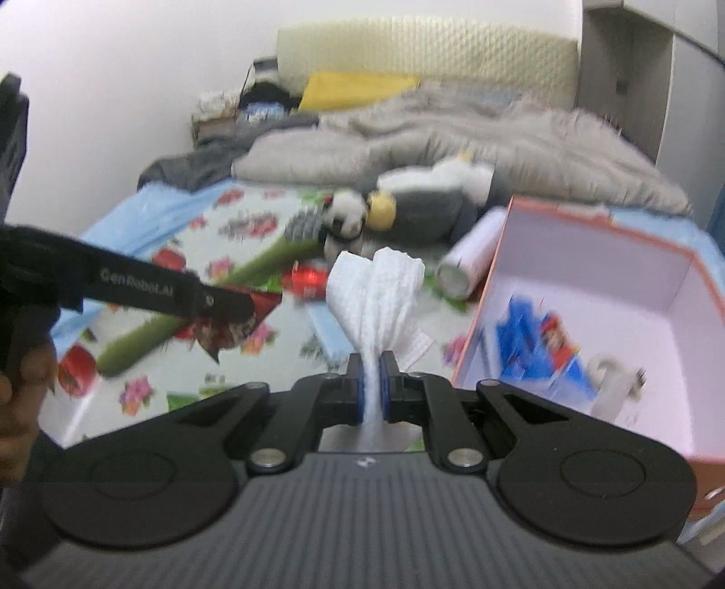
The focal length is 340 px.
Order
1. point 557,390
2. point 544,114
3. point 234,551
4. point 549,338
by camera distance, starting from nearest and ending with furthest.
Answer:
point 234,551 → point 557,390 → point 549,338 → point 544,114

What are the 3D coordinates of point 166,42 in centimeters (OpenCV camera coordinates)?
(-109.2, -128.1, 122.3)

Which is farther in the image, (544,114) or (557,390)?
(544,114)

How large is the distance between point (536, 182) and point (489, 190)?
0.748 ft

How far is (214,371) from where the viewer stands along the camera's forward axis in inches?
13.74

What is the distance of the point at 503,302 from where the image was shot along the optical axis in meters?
0.428

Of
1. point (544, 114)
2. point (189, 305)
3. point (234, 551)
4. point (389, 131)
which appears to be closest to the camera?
point (234, 551)

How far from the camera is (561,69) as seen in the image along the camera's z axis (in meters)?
1.438

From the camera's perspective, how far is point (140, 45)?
3.529 ft

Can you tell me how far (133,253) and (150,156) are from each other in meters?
1.266

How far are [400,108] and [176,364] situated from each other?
0.970m

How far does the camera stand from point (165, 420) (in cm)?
6.1

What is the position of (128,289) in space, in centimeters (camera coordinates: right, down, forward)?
(-8.7, 0.3, 10.0)

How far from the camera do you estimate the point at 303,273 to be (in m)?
0.462

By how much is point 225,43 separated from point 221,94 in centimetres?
46.1

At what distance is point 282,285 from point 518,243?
0.344 metres

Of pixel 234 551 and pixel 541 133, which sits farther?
pixel 541 133

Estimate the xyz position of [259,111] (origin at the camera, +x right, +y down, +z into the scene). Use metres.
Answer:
(-0.590, -0.913, 1.594)

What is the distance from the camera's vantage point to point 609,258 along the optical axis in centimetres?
38.5

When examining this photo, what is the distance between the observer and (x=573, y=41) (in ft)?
4.344

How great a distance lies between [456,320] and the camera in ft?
1.348

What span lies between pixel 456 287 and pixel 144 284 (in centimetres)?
38.2
